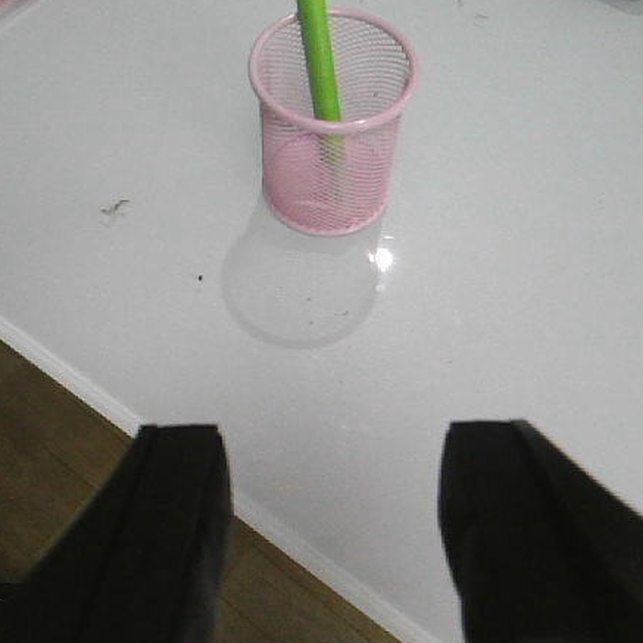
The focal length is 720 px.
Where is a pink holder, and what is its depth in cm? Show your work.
Position in the image: (327, 169)
Opposite edges: (262, 130), (401, 114)
Size in pixels = sqrt((401 - 262)^2 + (130 - 114)^2) = 140 px
True size ≈ 7.3 cm
Distance = focal length * true size / size in pixels = 720 * 7.3 / 140 = 37.5 cm
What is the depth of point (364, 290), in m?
0.42
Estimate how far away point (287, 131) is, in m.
0.37
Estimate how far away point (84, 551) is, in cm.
8.4
